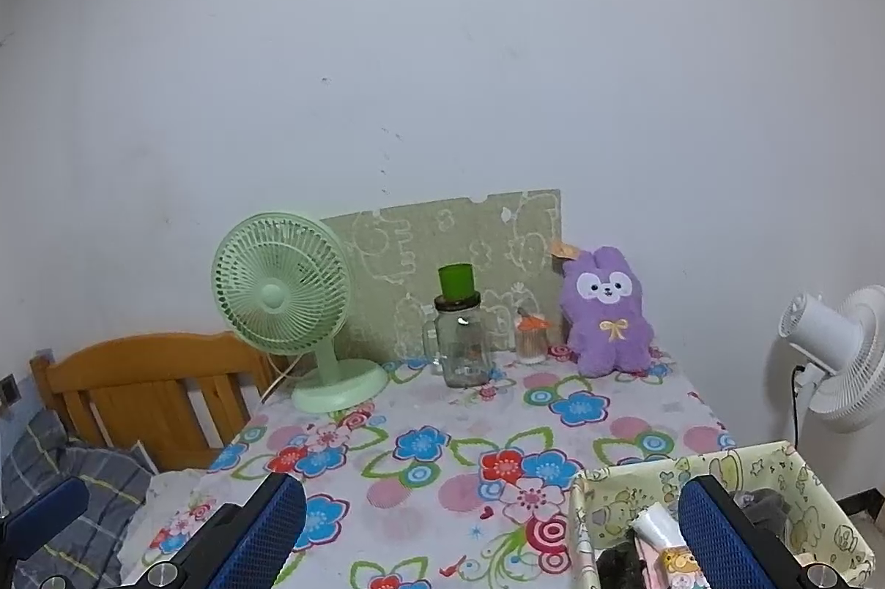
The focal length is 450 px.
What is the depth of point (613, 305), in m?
0.687
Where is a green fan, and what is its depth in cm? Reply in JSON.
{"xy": [280, 266], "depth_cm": 55.4}
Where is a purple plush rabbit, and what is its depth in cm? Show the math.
Pixel: (610, 335)
Endpoints: (569, 320), (641, 305)
Span in the image = √((641 − 569)² + (320 − 305)²) = 74 px
True span ≈ 12.0 cm
Depth = focal length × true span / span in the image = 450 × 12.0 / 74 = 73.0 cm
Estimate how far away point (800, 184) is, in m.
0.704
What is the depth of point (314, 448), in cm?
58.8
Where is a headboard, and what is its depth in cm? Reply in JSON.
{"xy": [134, 378], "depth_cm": 83.6}
